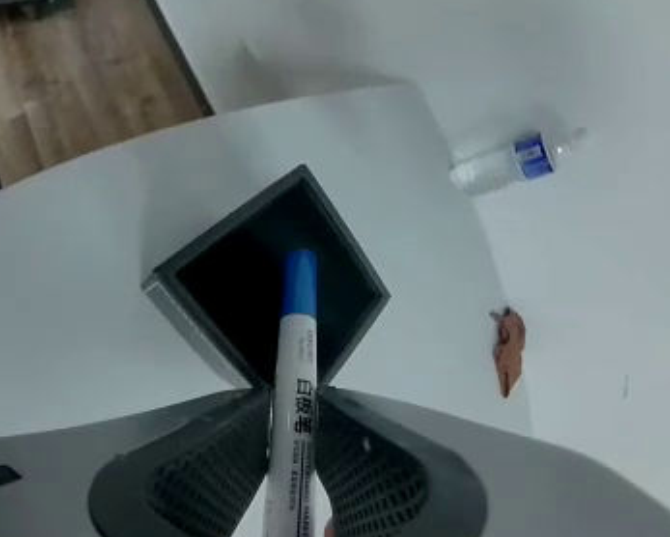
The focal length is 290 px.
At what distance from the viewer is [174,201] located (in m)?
0.21

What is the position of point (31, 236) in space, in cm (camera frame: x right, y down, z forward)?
(-20.9, -1.9, 13.7)

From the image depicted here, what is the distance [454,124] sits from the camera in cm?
45.6

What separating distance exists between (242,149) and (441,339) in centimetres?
34.8

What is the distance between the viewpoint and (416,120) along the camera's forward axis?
44.3 centimetres

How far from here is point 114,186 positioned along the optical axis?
0.584ft

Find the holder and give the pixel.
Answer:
[172,315]

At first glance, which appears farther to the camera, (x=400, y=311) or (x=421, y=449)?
(x=400, y=311)

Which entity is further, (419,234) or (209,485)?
(419,234)

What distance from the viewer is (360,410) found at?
0.09 metres

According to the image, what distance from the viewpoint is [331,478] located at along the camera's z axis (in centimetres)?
9.6

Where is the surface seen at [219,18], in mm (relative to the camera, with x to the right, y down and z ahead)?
(-303, -711, 615)

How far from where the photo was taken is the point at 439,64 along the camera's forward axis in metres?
0.41

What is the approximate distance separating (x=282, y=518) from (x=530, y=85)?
531 mm

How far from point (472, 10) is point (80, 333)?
604 millimetres

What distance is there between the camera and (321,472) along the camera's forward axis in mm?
103

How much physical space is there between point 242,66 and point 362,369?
0.81 m

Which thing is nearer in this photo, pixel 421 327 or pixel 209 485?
pixel 209 485
